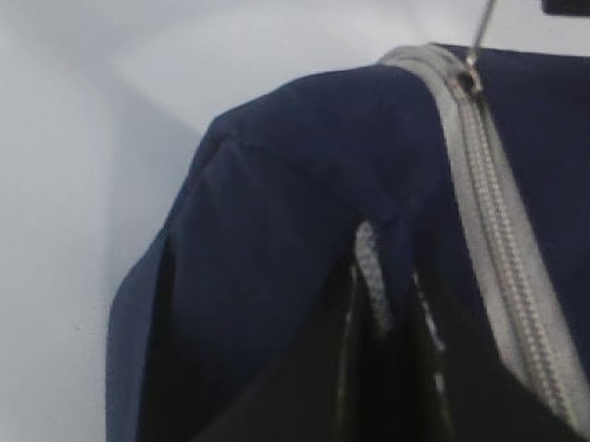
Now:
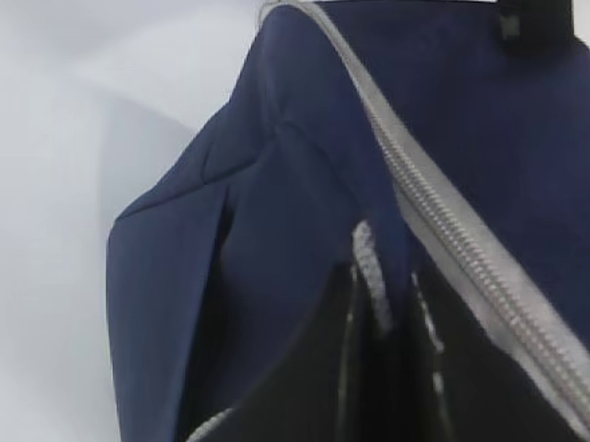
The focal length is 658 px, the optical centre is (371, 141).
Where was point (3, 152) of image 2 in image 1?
[34, 152]
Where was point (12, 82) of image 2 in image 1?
[53, 75]
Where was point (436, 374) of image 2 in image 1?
on the gripper
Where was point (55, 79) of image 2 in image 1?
[100, 77]
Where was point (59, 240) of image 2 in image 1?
[86, 260]
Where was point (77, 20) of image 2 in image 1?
[130, 14]
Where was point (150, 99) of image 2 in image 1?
[201, 111]
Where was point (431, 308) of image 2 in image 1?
on the gripper
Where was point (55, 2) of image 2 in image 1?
out of view
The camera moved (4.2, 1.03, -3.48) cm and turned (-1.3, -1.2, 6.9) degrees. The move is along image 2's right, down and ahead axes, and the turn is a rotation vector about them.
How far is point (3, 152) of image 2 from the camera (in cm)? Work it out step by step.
In image 1: (34, 152)
Lens distortion: small
With the camera's turn undone = (34, 152) rotated by (1.3, 1.2, -6.9) degrees = (54, 176)
Shift in x = 54 - 3 = 51 px
Pixels from centre = 54 - 371 = -317 px
Depth = (focal length * move right - pixels from centre * move ahead) / shift = (658 * 4.2 - (-317) * (-3.48)) / 51 = (2763.6 - 1103.16) / 51 = 1660.44 / 51 = 32.6 cm
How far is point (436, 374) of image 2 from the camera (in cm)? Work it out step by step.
In image 1: it moves with the camera, so can't triangulate
Estimated depth: about 8.4 cm
